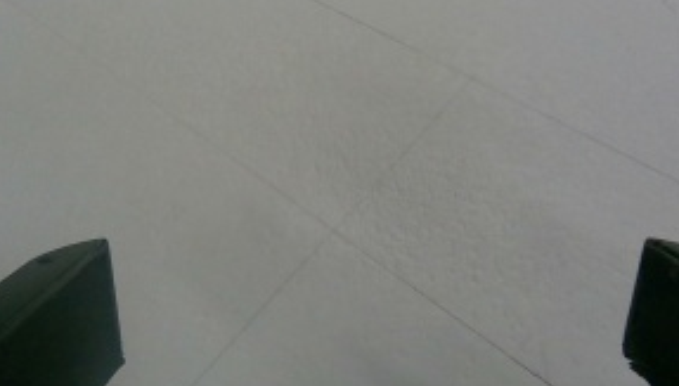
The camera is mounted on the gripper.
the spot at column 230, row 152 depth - 217 millimetres
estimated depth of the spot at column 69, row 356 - 74 millimetres
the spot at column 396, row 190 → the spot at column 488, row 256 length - 43 millimetres
